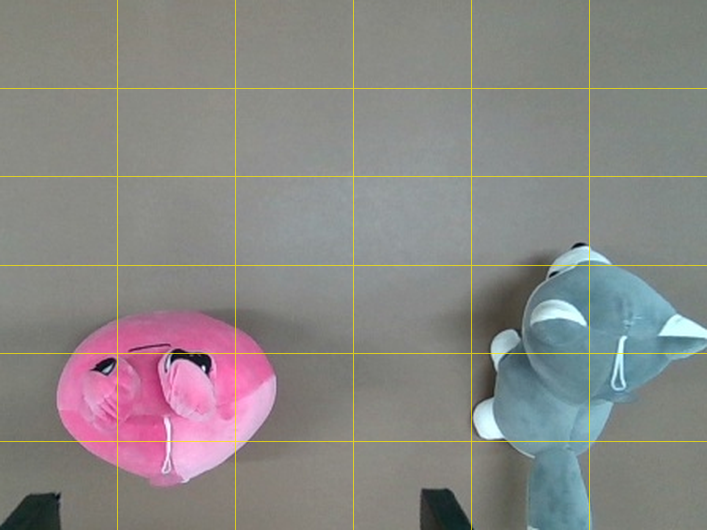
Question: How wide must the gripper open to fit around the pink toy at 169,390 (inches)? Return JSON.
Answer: {"estimate_in": 6.4}

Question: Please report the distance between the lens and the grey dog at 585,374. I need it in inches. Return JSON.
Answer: {"estimate_in": 19.0}

